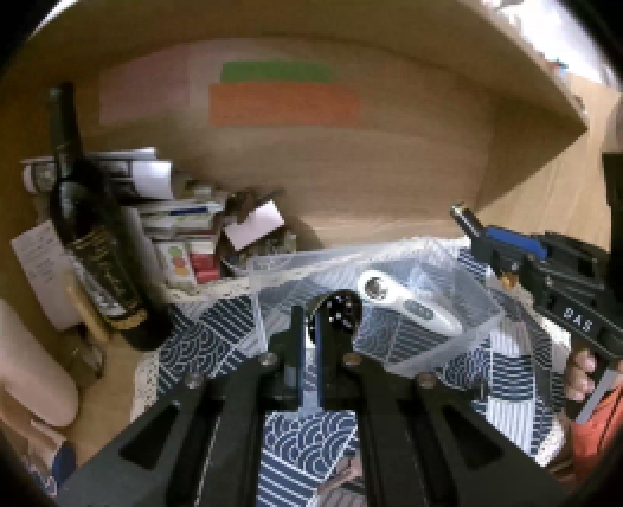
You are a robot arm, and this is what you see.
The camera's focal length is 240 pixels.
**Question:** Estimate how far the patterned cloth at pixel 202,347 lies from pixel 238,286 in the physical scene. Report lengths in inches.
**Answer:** The distance of pixel 238,286 from the patterned cloth at pixel 202,347 is about 3.5 inches.

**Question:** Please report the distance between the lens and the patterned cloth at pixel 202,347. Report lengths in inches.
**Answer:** From the viewpoint of this photo, the patterned cloth at pixel 202,347 is 9.0 inches away.

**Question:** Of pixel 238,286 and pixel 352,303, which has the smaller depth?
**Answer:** Pixel 238,286 and pixel 352,303 differ in depth, and the closer of them is pixel 352,303.

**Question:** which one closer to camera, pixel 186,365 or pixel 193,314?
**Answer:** Of pixel 186,365 and pixel 193,314, the shallower in depth is pixel 186,365.

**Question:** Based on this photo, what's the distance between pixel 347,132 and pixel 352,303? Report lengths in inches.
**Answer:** The direct distance between pixel 347,132 and pixel 352,303 works out to 10.9 inches.

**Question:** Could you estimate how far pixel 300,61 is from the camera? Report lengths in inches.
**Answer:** Along the camera's viewing axis, pixel 300,61 is 9.5 inches out.

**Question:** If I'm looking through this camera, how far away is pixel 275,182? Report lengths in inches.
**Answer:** The range from the camera to pixel 275,182 is 13.3 inches.

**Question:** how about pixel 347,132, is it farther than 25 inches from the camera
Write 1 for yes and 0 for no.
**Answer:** 0

